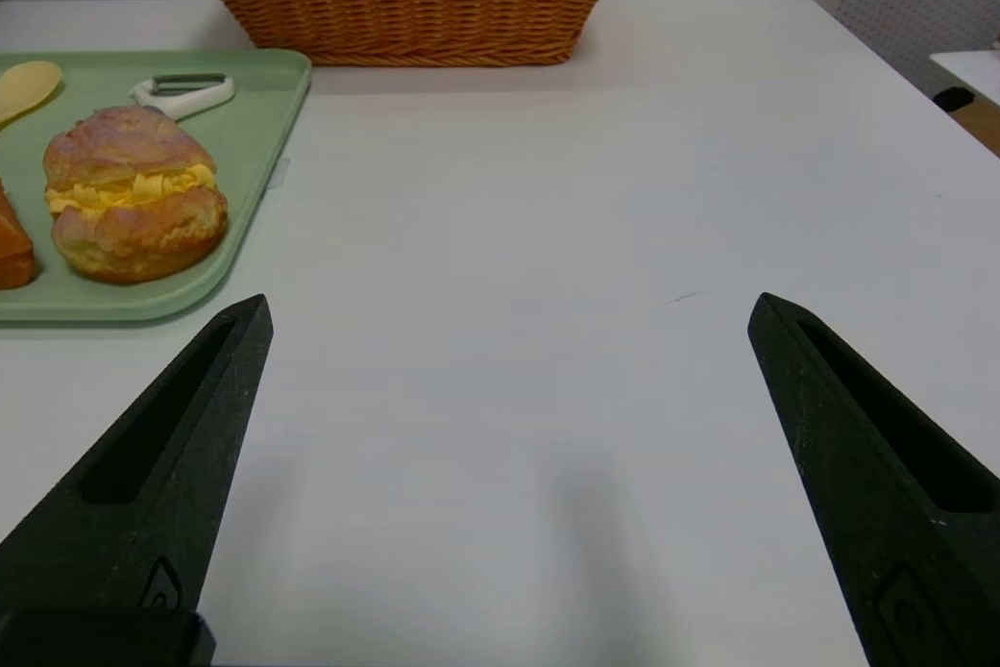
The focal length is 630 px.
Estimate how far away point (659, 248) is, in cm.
28.9
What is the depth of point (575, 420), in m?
0.217
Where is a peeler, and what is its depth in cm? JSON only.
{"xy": [182, 93], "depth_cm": 39.8}
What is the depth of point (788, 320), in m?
0.115
